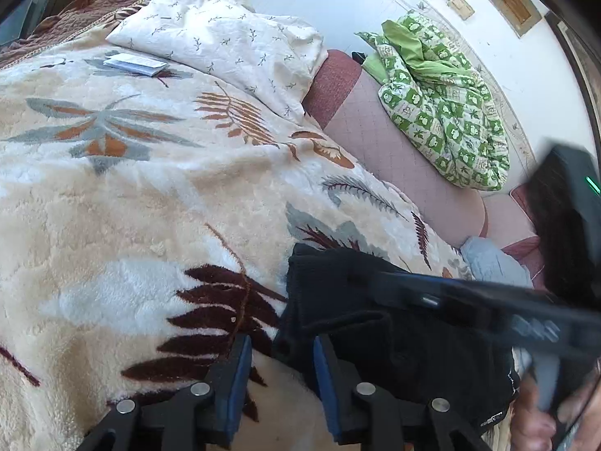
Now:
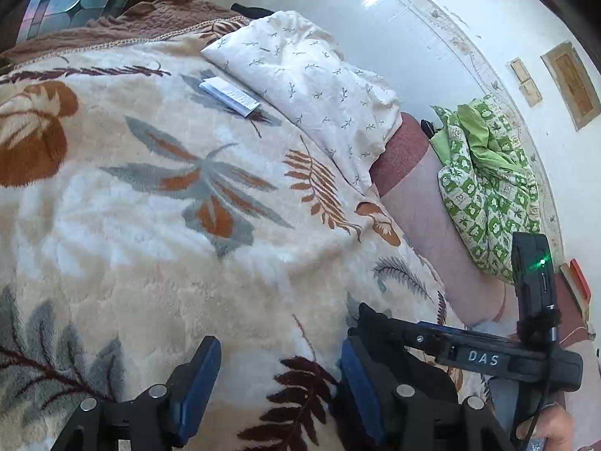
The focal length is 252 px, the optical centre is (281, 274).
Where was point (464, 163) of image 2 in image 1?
[402, 76]
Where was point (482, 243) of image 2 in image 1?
[445, 153]
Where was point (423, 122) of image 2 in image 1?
[354, 54]
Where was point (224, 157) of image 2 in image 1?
[123, 106]
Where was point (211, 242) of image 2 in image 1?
[90, 161]
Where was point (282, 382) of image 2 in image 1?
[190, 299]
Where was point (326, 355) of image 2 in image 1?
[261, 267]
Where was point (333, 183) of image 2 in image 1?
[258, 115]
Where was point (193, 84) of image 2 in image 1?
[97, 63]
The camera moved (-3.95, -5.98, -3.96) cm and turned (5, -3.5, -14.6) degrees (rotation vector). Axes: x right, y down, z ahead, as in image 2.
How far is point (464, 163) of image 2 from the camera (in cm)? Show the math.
Match in image 1: (402, 76)
Lens distortion: too large to triangulate
Depth ≈ 42.5 cm
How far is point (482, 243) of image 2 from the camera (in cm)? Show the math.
Match in image 1: (445, 153)
Lens distortion: too large to triangulate
Depth ≈ 49.8 cm
